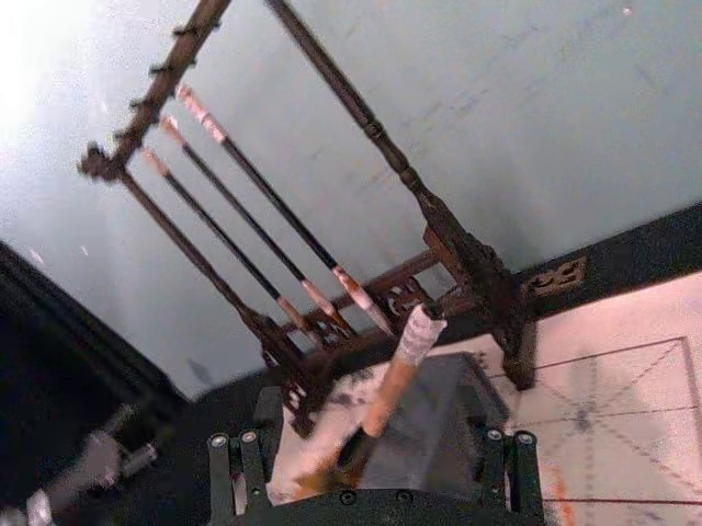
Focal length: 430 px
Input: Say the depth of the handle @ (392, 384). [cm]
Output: 21.9
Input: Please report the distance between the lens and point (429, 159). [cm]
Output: 41.1
